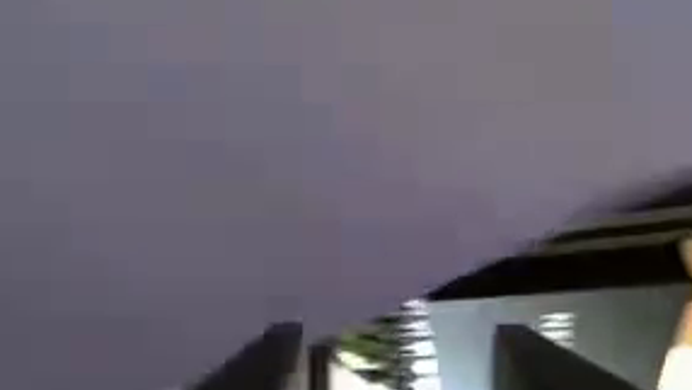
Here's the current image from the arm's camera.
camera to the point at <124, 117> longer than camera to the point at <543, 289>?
No.
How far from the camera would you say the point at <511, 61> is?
Approx. 9.5 inches.
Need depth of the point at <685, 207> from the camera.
Approx. 11.0 inches.
